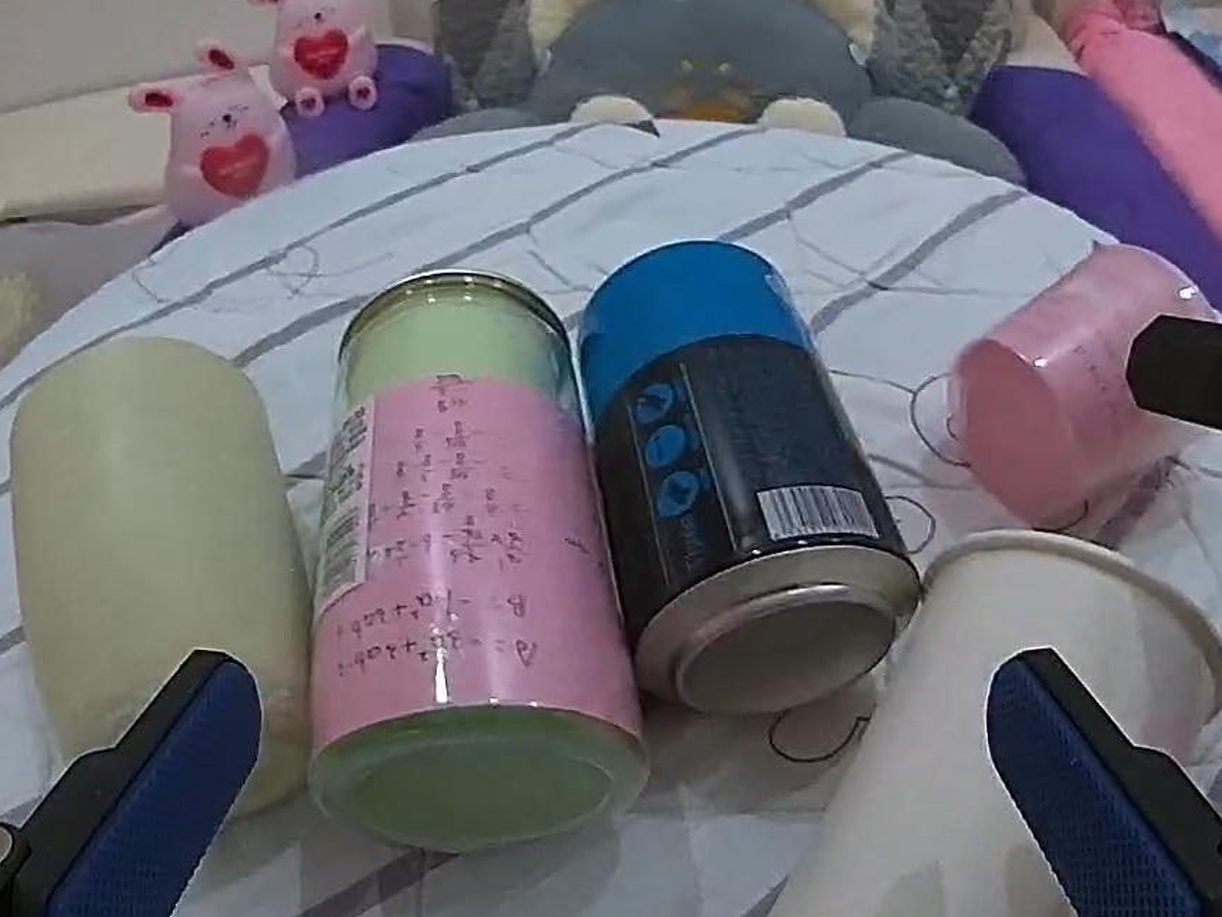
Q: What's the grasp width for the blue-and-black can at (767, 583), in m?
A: 0.058 m
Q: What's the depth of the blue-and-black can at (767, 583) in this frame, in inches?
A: 6.5 in
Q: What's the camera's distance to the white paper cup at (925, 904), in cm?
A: 11.5 cm
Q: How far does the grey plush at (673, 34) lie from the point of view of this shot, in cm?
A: 80.3 cm
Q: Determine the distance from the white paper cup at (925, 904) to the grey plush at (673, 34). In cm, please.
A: 81.4 cm
